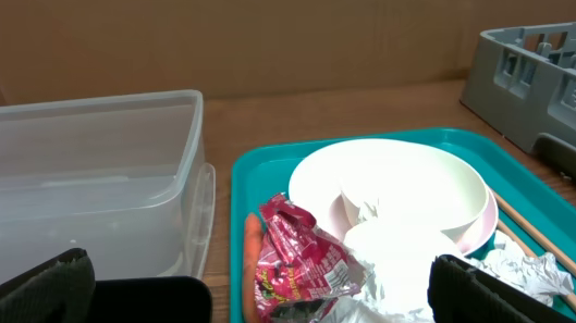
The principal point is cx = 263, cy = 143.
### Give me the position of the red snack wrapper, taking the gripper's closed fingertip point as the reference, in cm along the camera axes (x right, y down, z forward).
[3.5, 5.7, 15.4]

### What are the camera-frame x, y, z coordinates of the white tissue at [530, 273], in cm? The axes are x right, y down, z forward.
[18.1, 8.8, 23.6]

